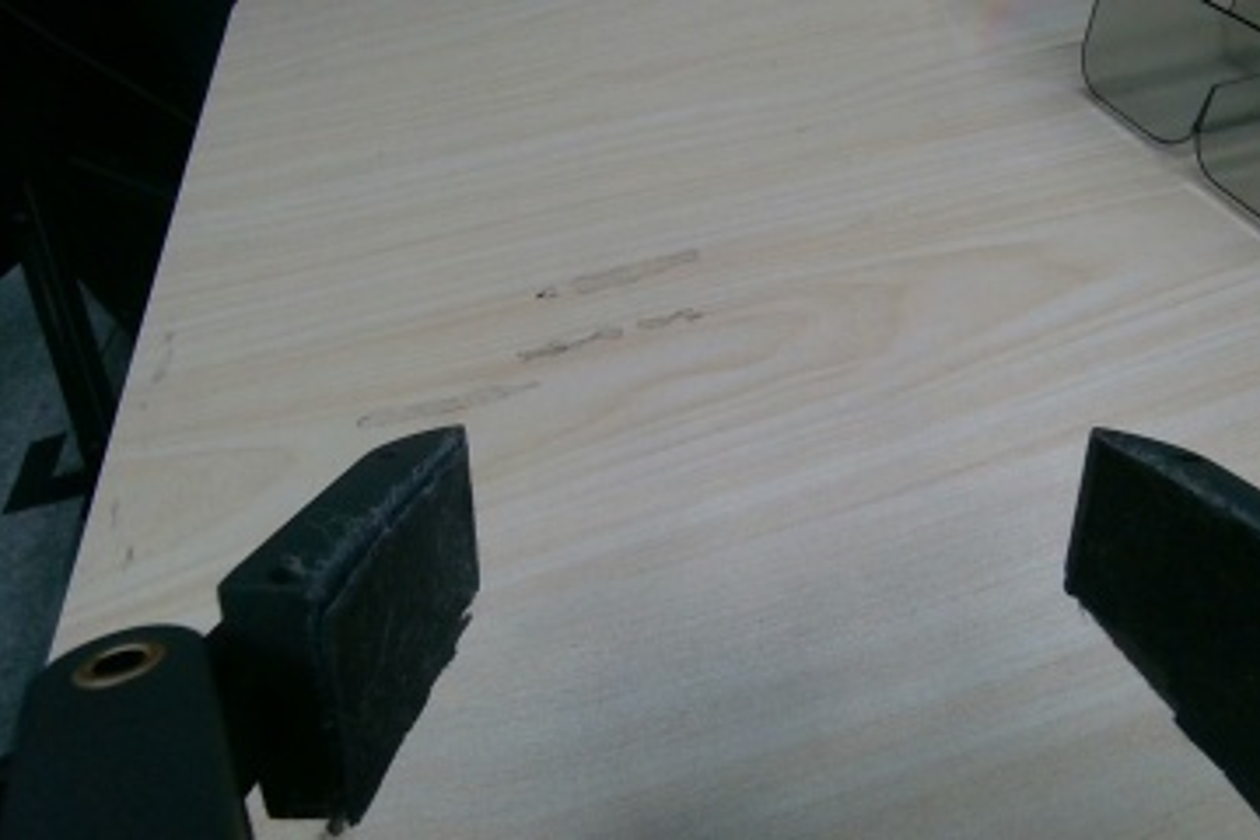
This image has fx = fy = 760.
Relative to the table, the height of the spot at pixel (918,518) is 0 centimetres.
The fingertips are 6 centimetres off the table.
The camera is 15 centimetres above the table.
